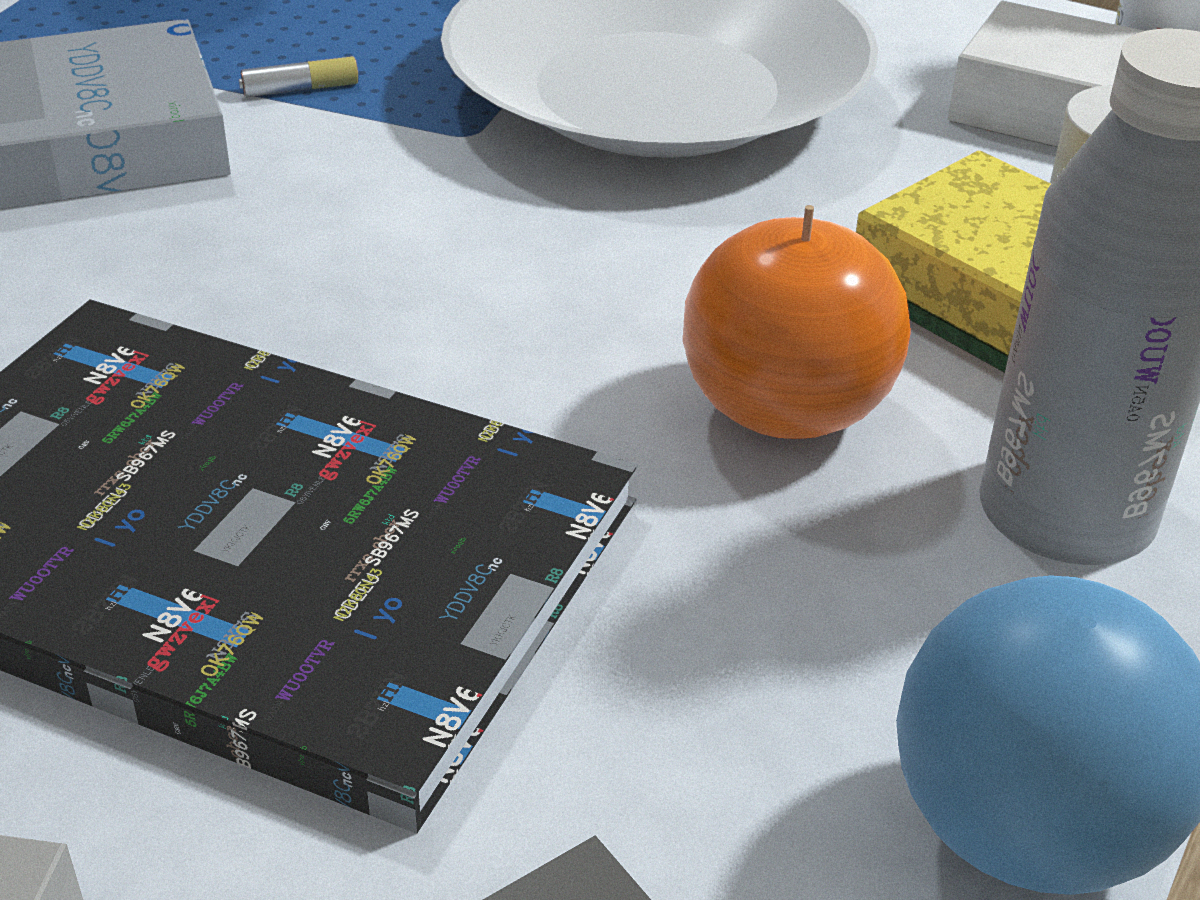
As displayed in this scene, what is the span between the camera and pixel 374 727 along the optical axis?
375 millimetres

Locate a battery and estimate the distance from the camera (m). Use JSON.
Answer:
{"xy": [298, 76], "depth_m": 0.633}

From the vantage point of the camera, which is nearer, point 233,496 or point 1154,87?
point 1154,87

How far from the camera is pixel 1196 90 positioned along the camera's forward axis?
36.3cm

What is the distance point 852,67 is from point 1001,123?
0.198 feet

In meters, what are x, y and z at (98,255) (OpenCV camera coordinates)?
(-0.167, -0.065, 0.548)

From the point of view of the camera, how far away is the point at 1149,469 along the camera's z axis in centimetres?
42.2

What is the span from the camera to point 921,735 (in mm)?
339

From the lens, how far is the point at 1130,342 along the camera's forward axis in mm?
395

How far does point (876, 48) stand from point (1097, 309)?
0.852ft

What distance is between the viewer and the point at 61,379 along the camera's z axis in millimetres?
473

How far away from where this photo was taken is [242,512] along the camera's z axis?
1.412ft

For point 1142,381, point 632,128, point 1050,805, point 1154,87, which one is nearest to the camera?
point 1050,805

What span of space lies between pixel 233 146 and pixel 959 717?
38.2cm

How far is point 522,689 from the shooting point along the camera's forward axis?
0.403 m

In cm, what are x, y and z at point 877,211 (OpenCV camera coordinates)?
(8.8, -7.6, 52.4)

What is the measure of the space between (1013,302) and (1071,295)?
9.5 centimetres

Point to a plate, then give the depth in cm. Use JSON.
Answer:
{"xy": [662, 67], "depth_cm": 65.3}

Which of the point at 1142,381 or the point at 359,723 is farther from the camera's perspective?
the point at 1142,381
